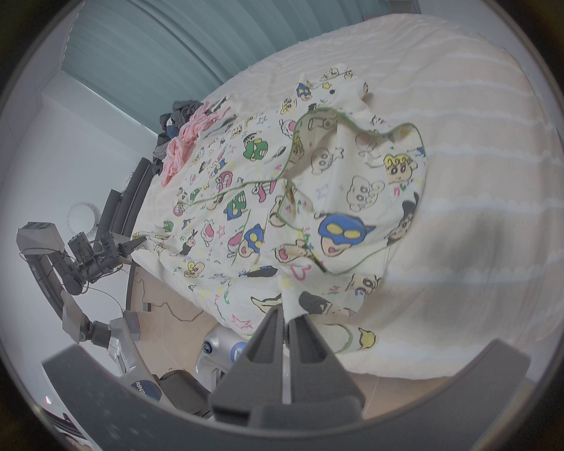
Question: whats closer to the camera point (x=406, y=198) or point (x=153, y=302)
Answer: Point (x=406, y=198) is nearer the lens.

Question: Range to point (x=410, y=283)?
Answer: That's 0.113 meters.

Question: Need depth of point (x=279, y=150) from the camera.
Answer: Looks like 0.265 meters.

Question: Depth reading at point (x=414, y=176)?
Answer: 0.121 meters from the camera.

